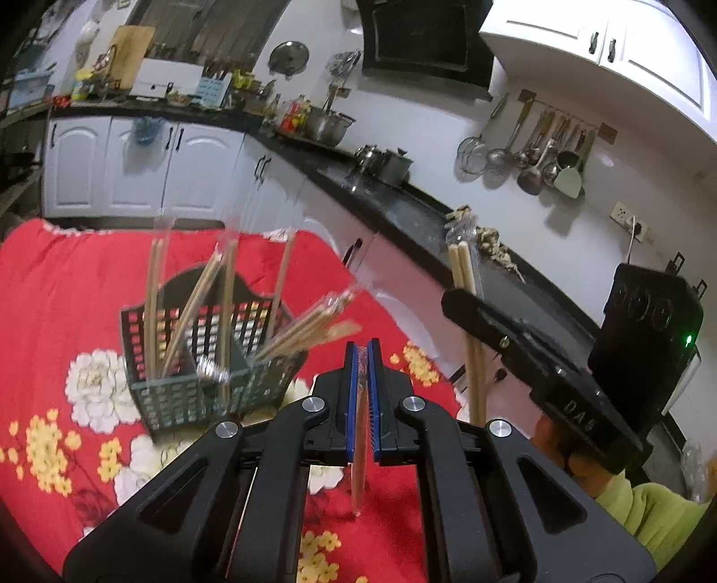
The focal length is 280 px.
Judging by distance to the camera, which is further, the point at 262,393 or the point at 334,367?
the point at 334,367

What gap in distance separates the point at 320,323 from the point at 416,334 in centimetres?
39.2

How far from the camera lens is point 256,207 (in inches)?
46.85

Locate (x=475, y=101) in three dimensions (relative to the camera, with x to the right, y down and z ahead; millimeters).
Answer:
(518, -815, 944)

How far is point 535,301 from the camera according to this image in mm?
648

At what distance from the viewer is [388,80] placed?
128.7cm

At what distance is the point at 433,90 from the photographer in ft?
3.571

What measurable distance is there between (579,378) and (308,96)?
92.77 inches

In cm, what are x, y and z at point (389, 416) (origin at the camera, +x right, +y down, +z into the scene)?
(0.9, 3.9, 7.5)

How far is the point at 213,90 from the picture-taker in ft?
4.506

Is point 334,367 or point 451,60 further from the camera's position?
point 451,60

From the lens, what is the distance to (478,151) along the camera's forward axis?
939mm

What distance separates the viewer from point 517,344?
0.118 metres

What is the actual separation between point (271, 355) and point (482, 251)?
77.1 cm

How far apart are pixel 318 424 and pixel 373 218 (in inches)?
23.50

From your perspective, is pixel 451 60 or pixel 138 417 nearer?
pixel 138 417

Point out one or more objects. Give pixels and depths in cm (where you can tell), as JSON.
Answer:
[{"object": "black lattice caddy", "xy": [211, 386], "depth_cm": 20.7}, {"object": "red floral cloth", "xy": [58, 292]}, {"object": "green sleeve", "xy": [650, 511]}, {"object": "black countertop", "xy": [403, 206]}]

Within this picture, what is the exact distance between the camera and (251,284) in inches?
18.28
